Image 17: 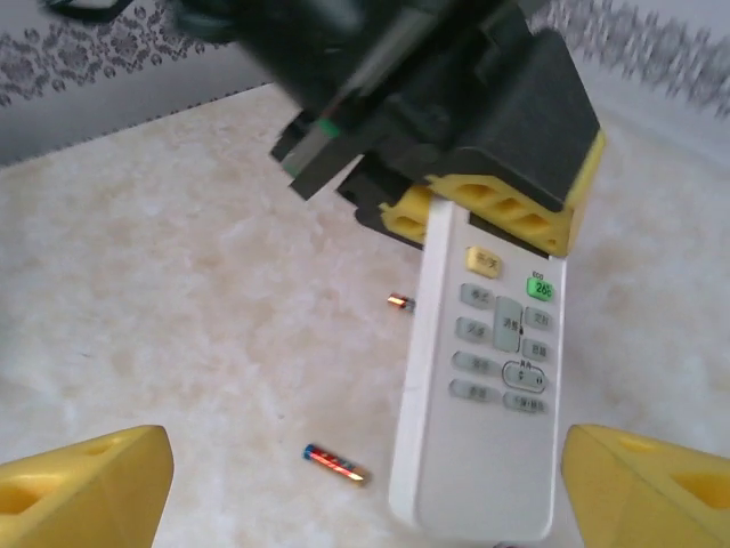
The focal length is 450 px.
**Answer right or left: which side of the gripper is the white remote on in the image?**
right

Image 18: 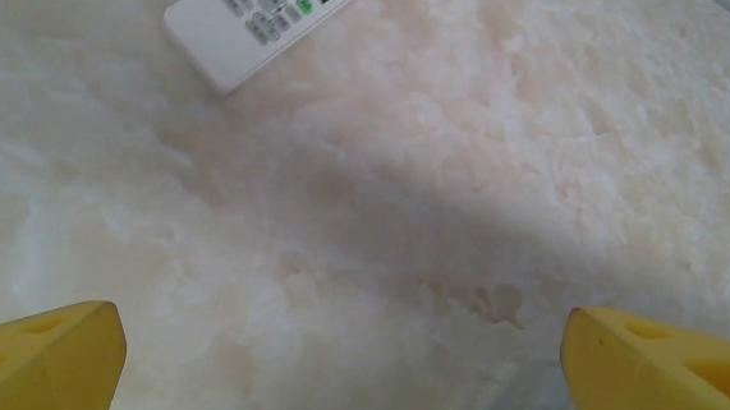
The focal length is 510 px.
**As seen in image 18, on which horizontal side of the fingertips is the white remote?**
left

